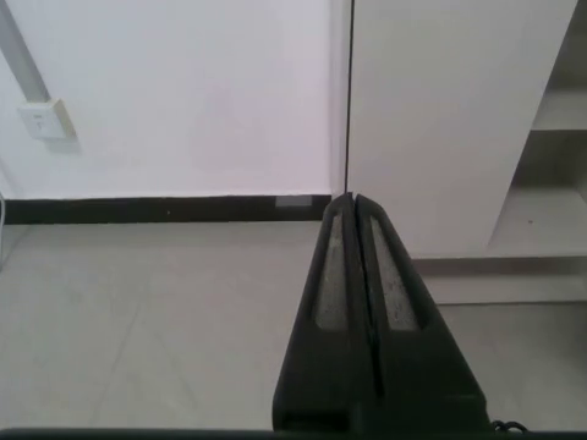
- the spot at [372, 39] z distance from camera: 416 millimeters
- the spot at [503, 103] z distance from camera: 458 millimeters
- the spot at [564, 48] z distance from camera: 631 millimeters
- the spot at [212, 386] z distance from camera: 608 millimeters
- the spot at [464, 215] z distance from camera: 567 millimeters
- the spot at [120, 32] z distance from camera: 665 millimeters
